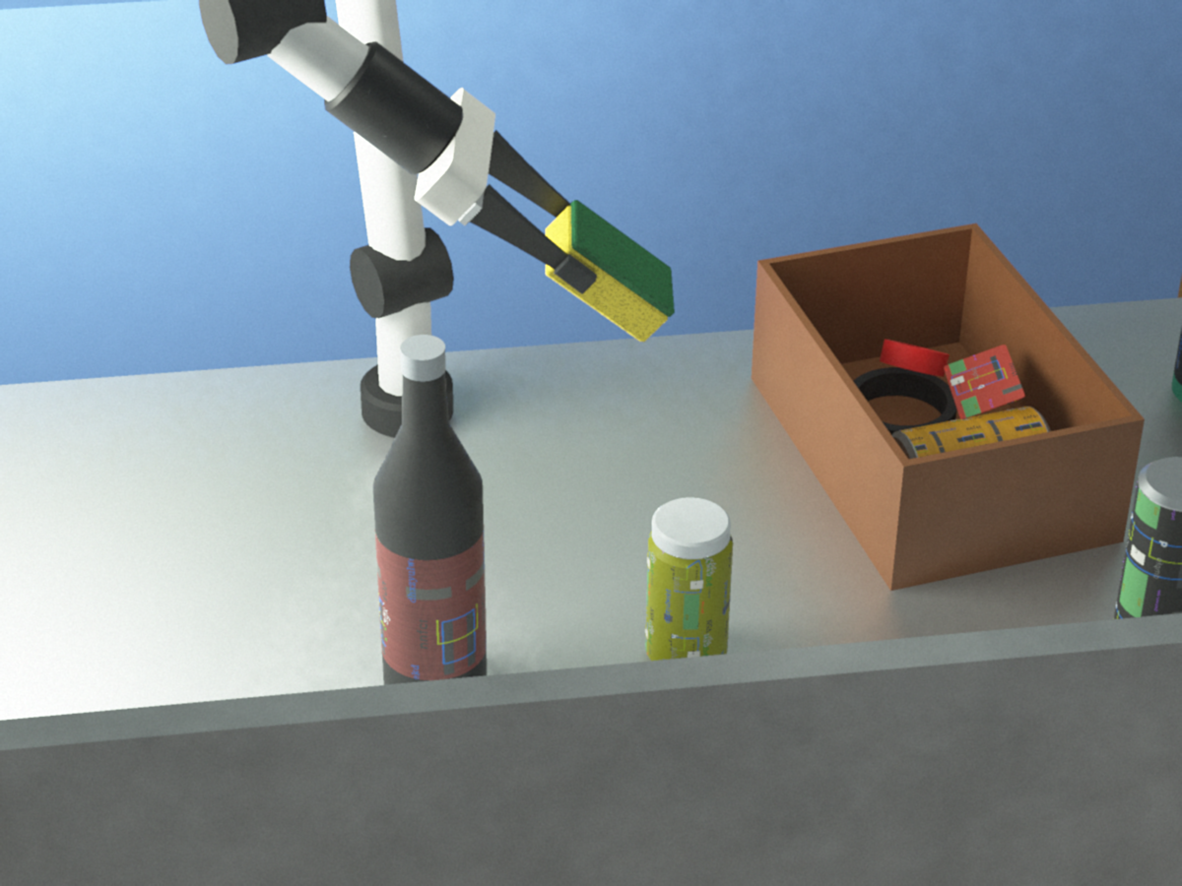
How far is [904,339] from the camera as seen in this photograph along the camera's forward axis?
7.157 feet

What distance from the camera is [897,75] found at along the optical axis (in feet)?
8.13

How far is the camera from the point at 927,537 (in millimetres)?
1911

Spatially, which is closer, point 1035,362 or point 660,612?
point 660,612

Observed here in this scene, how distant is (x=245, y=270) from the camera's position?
8.211ft

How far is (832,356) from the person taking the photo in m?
1.98

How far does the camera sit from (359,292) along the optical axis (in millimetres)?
2037

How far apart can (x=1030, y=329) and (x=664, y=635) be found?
45.0 centimetres

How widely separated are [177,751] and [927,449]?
0.98 m

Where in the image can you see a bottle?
(429,535)

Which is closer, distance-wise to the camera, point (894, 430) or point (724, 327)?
point (894, 430)

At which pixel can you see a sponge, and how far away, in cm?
(619, 272), 171.0 cm

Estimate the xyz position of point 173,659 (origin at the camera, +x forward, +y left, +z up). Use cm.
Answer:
(186.2, 31.0, -16.1)

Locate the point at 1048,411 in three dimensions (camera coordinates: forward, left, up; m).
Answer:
(2.055, -0.375, 0.026)

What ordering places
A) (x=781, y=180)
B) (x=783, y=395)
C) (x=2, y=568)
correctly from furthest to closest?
1. (x=781, y=180)
2. (x=783, y=395)
3. (x=2, y=568)

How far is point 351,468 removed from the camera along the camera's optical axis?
2054 millimetres

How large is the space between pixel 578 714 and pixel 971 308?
1.12 meters

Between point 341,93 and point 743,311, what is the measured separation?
3.388 ft

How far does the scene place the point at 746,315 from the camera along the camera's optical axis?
2622mm
